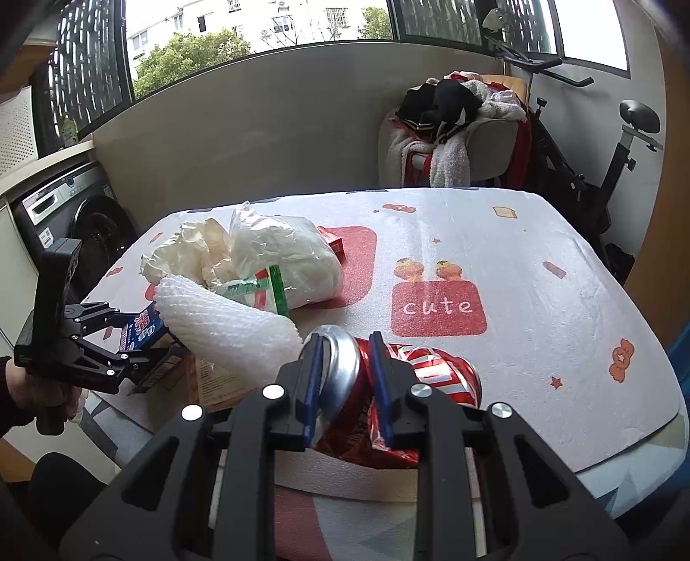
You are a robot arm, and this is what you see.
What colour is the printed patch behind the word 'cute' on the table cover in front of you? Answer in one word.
Red
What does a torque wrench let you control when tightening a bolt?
How much torque is applied
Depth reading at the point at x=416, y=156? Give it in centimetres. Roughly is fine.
95 cm.
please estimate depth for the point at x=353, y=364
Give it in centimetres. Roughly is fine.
11 cm.
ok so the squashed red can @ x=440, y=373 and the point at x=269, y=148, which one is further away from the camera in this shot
The point at x=269, y=148.
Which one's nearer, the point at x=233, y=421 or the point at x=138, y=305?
The point at x=233, y=421.
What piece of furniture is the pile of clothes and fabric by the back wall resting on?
On a chair
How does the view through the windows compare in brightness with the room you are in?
The view outside is much brighter, with parts of it washed out to white.
